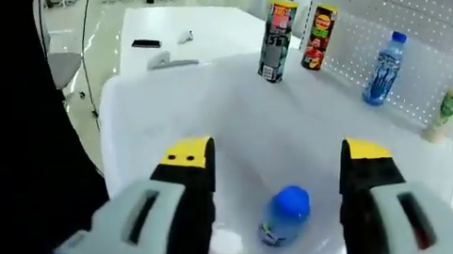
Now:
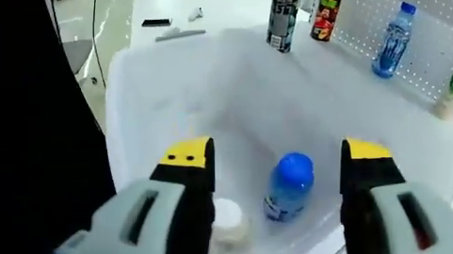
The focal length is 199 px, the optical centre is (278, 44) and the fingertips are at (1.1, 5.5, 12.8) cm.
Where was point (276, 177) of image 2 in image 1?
[273, 207]
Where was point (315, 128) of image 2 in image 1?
[307, 156]
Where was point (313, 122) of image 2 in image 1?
[304, 149]
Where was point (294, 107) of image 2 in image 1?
[286, 136]
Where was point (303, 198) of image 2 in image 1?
[300, 227]
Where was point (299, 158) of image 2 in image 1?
[295, 191]
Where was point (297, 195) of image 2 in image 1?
[294, 223]
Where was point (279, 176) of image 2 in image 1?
[275, 206]
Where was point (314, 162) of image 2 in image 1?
[310, 194]
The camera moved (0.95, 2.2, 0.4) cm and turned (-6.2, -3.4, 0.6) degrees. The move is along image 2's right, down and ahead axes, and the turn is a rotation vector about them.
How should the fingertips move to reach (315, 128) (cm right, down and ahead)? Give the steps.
Match in image 1: (307, 156)
Lens distortion: too large to triangulate
Depth by eye: about 30.9 cm
Right of the camera: about 6.1 cm
Down from the camera: about 14.0 cm
Offset = (right, down, depth) - fingertips = (6.1, 14.0, 30.9) - (1.1, 5.5, 12.8) = (5.0, 8.5, 18.1) cm
Is that point where the fingertips would close? no
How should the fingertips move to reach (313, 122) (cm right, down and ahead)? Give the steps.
Match in image 1: (304, 149)
Lens distortion: too large to triangulate
Depth by eye: about 31.4 cm
Right of the camera: about 5.8 cm
Down from the camera: about 13.2 cm
Offset = (right, down, depth) - fingertips = (5.8, 13.2, 31.4) - (1.1, 5.5, 12.8) = (4.7, 7.7, 18.6) cm
Is that point where the fingertips would close? no
